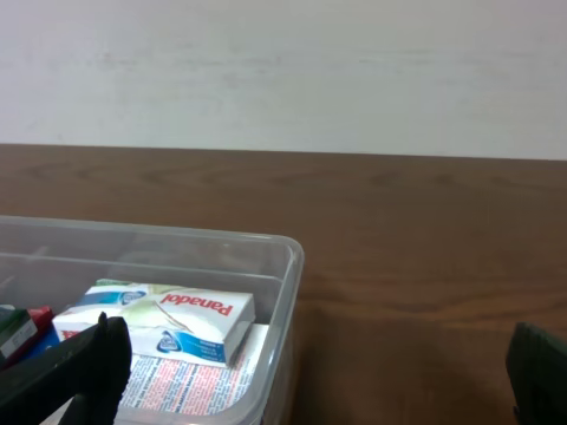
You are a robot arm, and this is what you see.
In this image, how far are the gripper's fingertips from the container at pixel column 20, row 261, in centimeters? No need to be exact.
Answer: 30
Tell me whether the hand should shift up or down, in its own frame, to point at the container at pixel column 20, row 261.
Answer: down
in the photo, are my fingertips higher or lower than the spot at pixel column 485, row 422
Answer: higher
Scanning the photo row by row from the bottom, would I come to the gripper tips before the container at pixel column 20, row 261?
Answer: yes
